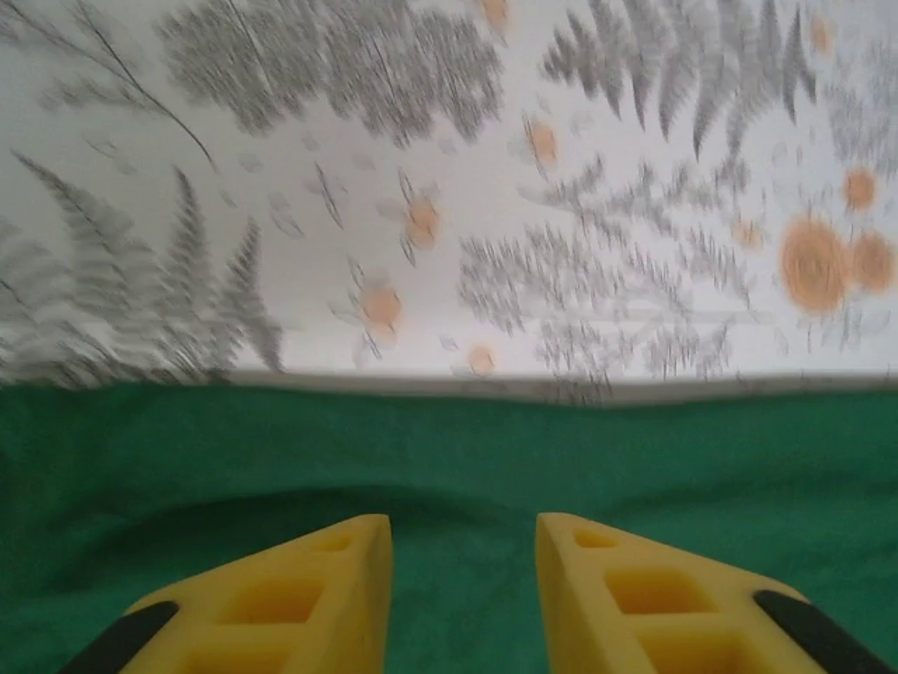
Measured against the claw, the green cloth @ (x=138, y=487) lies left.
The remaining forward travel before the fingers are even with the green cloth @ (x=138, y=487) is 5.4 cm.
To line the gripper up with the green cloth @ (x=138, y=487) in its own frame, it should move 9.4 cm left and 3.7 cm down.
